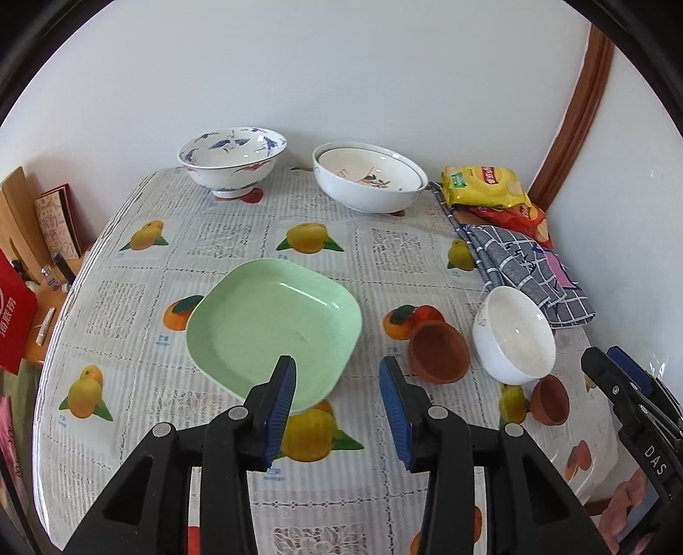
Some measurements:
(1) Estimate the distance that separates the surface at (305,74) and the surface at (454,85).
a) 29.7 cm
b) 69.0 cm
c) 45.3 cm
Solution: a
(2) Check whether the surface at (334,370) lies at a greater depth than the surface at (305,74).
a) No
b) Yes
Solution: a
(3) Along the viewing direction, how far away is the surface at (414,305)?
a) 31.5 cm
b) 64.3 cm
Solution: a
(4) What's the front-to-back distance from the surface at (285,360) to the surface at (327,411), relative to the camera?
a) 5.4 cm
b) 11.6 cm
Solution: b
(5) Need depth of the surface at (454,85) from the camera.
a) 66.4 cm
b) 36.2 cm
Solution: b
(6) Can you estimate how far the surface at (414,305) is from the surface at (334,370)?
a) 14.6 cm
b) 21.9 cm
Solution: a
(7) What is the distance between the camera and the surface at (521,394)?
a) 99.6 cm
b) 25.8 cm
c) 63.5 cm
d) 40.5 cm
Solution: b
